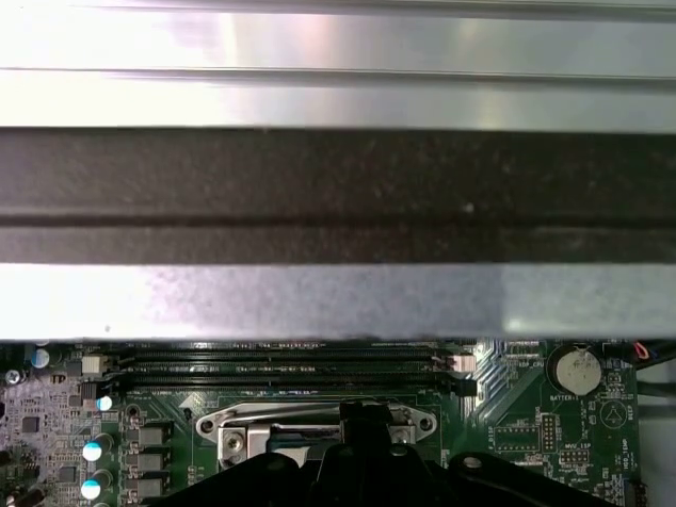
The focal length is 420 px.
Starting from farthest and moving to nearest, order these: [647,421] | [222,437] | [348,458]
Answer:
1. [647,421]
2. [222,437]
3. [348,458]

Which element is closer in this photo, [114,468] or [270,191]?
[270,191]

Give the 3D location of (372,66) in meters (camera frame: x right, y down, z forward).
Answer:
(0.018, -0.097, 0.218)

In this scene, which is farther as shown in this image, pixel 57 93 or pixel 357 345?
pixel 57 93

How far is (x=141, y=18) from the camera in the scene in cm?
21.6

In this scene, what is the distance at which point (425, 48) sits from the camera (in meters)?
0.219

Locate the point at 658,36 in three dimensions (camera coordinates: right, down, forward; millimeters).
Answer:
(167, -113, 219)

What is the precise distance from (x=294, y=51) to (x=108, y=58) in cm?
9.6

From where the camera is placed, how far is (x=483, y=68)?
219 mm

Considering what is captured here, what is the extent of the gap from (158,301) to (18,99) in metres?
0.245

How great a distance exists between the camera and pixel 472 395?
16.8cm

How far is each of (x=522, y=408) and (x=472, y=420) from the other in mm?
23

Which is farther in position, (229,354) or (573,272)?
(229,354)

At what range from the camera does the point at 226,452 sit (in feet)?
0.570

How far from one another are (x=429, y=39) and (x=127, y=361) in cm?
21.2

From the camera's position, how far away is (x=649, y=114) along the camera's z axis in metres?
0.217

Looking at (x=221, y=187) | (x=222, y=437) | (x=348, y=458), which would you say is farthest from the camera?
(x=222, y=437)

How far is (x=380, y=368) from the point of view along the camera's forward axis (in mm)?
182

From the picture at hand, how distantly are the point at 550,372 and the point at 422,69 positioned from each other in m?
0.159

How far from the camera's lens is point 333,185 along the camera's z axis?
0.117ft

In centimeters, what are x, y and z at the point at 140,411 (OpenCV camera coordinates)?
(-8.5, 6.8, 17.9)

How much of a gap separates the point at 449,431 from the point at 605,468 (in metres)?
0.072

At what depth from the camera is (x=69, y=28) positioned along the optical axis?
214 millimetres
